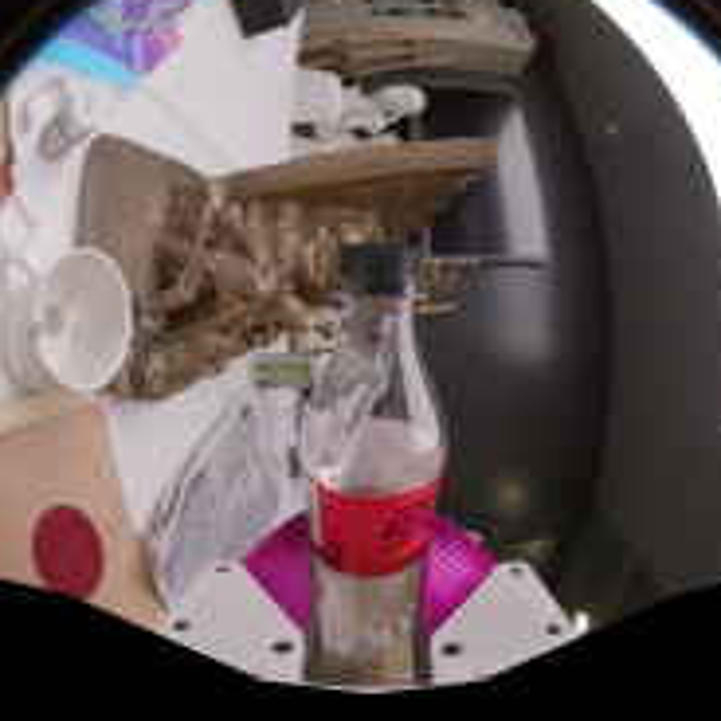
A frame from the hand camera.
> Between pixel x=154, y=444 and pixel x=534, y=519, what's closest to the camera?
pixel x=154, y=444
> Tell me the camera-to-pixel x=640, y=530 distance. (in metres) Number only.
1.54
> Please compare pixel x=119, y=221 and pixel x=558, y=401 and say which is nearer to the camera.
pixel x=119, y=221
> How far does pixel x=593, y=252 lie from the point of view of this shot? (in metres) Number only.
2.04
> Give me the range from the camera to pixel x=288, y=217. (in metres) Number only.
0.36
